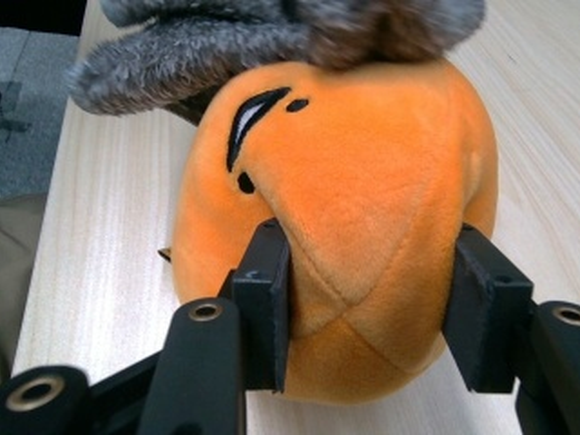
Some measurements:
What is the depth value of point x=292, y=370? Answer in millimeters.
That's 90 millimeters.
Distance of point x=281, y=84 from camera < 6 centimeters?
no
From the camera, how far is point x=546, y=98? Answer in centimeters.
The camera is 29.3 centimeters from point x=546, y=98.
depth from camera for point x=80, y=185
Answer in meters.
Estimated at 0.220 meters.
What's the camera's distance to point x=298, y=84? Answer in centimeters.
It's 11.2 centimeters away.
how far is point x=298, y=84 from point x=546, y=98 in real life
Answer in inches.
Roughly 10.9 inches.
